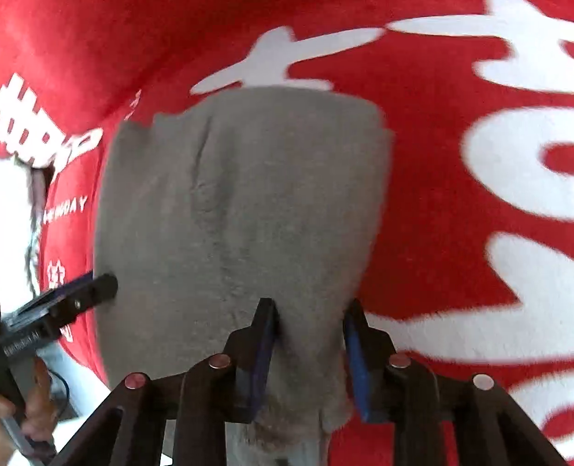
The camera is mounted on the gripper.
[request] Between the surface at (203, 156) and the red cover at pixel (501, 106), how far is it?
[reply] 16.6 cm
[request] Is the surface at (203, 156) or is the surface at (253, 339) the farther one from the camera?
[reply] the surface at (203, 156)
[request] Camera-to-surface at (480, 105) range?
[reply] 11.4 cm
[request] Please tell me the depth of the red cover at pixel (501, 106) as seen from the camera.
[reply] 10.7 cm
